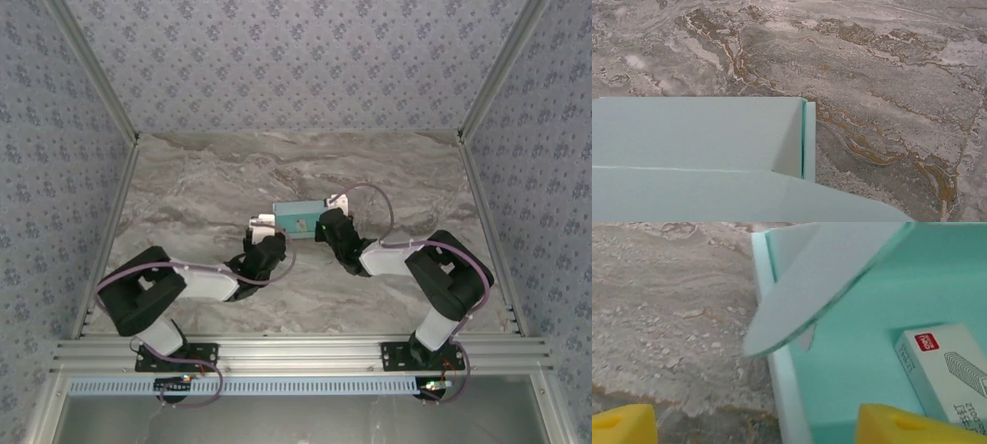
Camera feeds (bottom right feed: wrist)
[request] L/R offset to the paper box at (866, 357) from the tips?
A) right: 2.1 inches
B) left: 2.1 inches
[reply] A
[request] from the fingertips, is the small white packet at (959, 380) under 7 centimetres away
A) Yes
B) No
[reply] B
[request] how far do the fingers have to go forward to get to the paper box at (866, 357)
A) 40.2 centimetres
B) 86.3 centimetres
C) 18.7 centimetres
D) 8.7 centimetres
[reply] D
